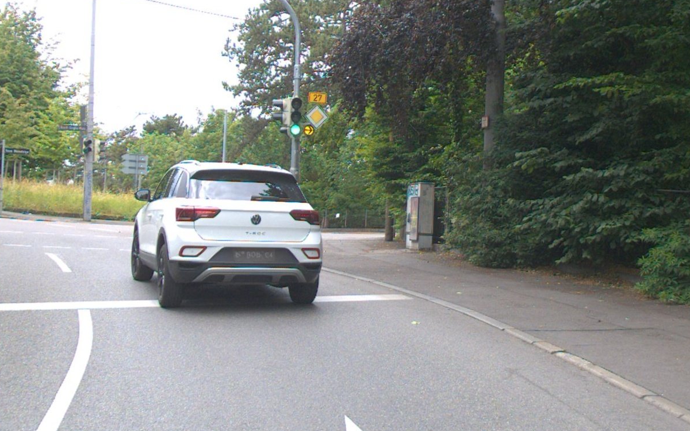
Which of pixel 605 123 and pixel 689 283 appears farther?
pixel 605 123

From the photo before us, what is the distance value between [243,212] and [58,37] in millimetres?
51790

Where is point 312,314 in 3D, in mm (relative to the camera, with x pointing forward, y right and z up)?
(10114, -344, -1018)

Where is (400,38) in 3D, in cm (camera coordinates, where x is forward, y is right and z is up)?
(1525, 91, 279)

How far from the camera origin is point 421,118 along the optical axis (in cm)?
2104

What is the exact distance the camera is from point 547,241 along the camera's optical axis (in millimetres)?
14312

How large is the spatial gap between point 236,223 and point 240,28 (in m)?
56.2

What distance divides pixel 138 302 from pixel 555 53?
21.8 ft

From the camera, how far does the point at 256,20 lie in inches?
2199

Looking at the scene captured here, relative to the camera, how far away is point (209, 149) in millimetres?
80417

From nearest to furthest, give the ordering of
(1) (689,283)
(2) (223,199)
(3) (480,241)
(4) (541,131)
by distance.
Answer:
(2) (223,199)
(1) (689,283)
(4) (541,131)
(3) (480,241)

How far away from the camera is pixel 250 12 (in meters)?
55.3

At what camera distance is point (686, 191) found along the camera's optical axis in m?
12.2

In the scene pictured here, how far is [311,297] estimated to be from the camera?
10465 mm

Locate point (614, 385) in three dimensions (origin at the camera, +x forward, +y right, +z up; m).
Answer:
(6.77, 1.98, -1.19)

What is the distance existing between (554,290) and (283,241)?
14.5 feet

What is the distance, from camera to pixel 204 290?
33.4 feet

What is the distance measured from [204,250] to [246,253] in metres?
0.42

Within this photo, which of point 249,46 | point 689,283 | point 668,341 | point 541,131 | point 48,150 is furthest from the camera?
point 249,46

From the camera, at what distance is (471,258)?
55.8 feet

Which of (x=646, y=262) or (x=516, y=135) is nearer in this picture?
(x=646, y=262)

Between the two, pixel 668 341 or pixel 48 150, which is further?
pixel 48 150

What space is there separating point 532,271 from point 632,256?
1881 mm
